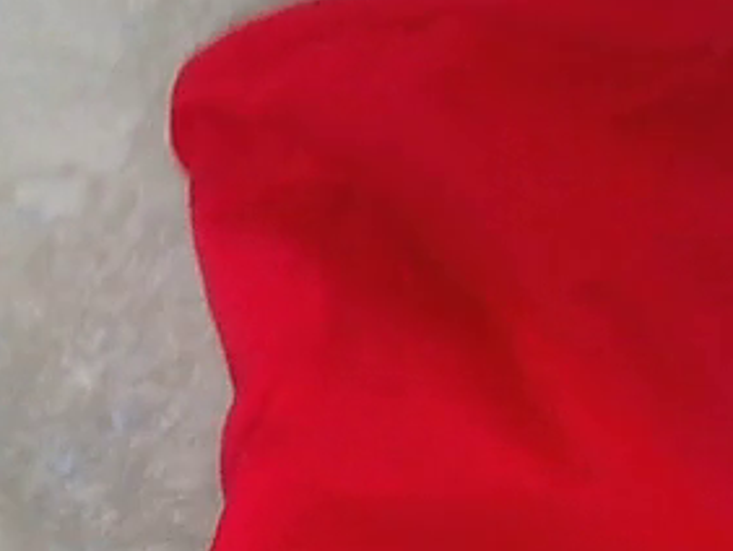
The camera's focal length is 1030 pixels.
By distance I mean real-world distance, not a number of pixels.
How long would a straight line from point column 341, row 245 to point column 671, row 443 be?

5.9 centimetres

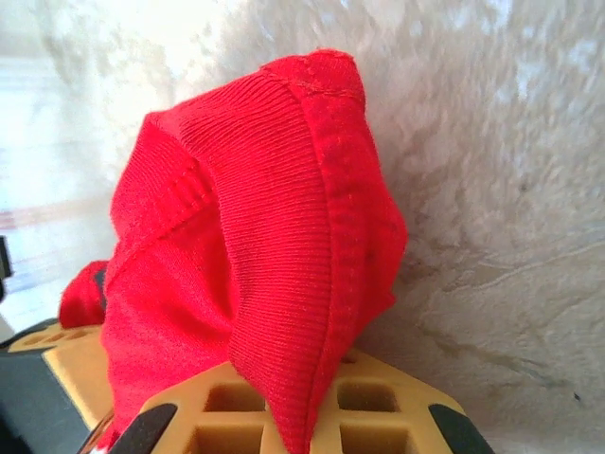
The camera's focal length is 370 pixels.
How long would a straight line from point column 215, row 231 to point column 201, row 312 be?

1.8 centimetres

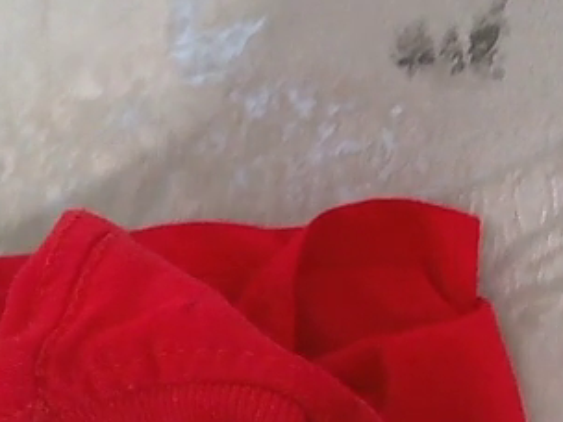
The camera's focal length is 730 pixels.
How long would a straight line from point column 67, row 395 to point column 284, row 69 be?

12.3 centimetres

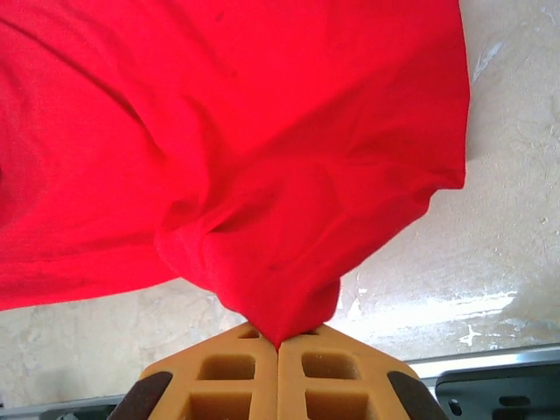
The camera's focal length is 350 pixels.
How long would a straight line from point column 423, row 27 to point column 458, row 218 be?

12.2 centimetres

